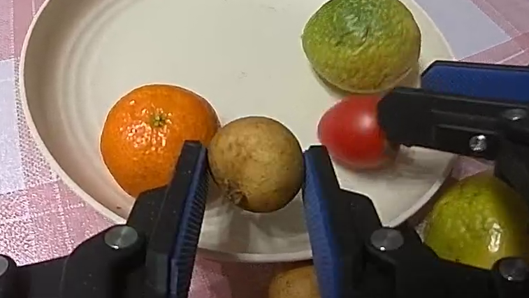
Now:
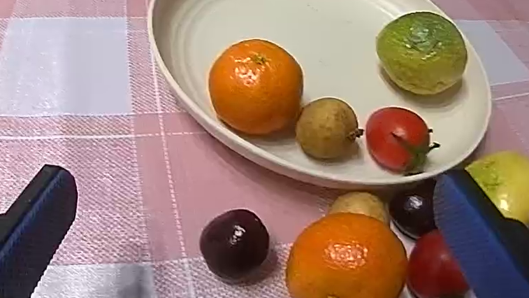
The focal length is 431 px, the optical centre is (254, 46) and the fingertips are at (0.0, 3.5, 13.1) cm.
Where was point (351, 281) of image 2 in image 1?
out of view
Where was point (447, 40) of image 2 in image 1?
[383, 22]
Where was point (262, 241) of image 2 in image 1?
out of view
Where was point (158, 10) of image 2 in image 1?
[36, 47]
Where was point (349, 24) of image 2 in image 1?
[275, 12]
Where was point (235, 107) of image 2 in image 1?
[132, 174]
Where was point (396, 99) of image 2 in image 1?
[339, 103]
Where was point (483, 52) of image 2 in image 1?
[443, 18]
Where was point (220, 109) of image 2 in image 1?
[116, 175]
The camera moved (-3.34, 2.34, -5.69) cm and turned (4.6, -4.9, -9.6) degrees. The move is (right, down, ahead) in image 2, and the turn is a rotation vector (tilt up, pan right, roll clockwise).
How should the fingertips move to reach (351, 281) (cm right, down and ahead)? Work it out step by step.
Same point in image 1: out of view, so can't triangulate
Depth by eye ≈ 14.0 cm
Right of the camera ≈ 3.6 cm
Down from the camera ≈ 8.7 cm
Offset = (right, down, depth) − fingertips = (3.6, 8.7, 14.0) − (0.0, 3.5, 13.1) = (3.6, 5.2, 0.9) cm
Between the fingers? no
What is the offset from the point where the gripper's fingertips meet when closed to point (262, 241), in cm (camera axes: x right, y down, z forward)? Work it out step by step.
Same point in image 1: out of view, so can't triangulate
Depth by eye ≈ 16.5 cm
Right of the camera ≈ 0.3 cm
Down from the camera ≈ 8.0 cm
Offset = (right, down, depth) − fingertips = (0.3, 8.0, 16.5) − (0.0, 3.5, 13.1) = (0.3, 4.5, 3.4) cm
Between the fingers? no
